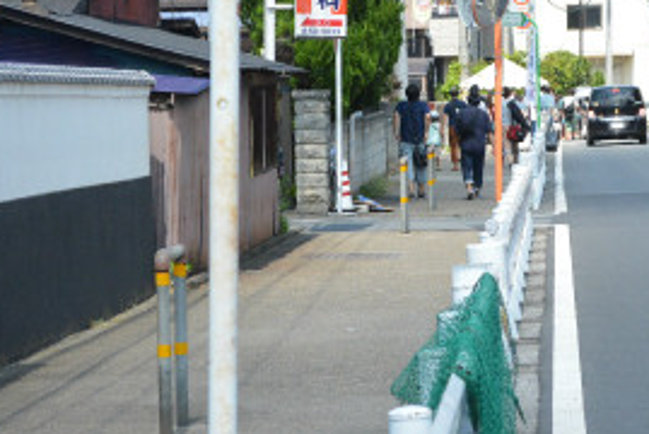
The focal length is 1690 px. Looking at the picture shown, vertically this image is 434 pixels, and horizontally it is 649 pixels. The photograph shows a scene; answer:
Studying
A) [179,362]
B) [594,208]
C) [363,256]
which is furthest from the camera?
[594,208]

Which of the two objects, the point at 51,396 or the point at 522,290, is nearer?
the point at 51,396

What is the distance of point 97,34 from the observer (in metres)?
18.5

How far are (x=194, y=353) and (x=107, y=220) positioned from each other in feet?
8.63

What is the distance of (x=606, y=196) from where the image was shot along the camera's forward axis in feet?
91.1

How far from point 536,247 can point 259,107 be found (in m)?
4.28

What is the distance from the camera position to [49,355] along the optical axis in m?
11.8

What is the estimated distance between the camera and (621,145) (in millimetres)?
52400

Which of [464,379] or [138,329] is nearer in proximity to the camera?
[464,379]

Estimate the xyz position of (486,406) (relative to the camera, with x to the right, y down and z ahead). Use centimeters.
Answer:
(56, 65, 582)

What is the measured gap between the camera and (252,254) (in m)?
19.4

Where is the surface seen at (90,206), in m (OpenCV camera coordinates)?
(-1.84, -0.09, 13.59)

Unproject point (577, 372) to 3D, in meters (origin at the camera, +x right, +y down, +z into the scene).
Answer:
(1.51, 0.93, 10.05)

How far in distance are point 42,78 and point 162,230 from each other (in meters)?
4.37

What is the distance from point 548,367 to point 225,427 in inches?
268

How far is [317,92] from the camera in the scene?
1021 inches

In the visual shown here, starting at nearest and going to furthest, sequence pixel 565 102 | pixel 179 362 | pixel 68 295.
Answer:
1. pixel 179 362
2. pixel 68 295
3. pixel 565 102

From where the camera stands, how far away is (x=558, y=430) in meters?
8.34

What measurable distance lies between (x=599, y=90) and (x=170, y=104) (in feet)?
129

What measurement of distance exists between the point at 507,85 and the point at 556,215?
30.7 metres

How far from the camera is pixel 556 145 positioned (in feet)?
168

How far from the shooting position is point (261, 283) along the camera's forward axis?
16286mm

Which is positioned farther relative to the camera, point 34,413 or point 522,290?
point 522,290
